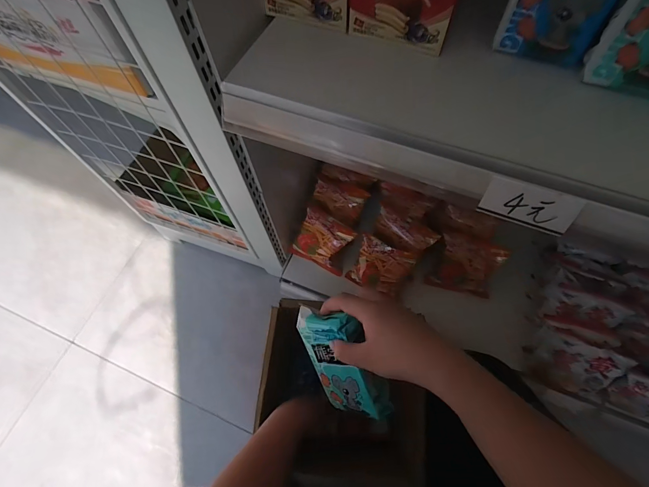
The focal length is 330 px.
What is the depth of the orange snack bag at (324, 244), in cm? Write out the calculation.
Endpoints: (333, 217), (314, 263)
Physical span ~ 11.5 cm
Span in the image = sqrt((333 - 314)**2 + (263 - 217)**2) = 50 px
Distance = focal length * physical span / span in the image = 330 * 11.5 / 50 = 75.9 cm
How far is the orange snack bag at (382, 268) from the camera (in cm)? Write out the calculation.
Endpoints: (359, 249), (412, 270)
Physical span ~ 12.5 cm
Span in the image = sqrt((412 - 359)**2 + (270 - 249)**2) = 57 px
Distance = focal length * physical span / span in the image = 330 * 12.5 / 57 = 72.4 cm
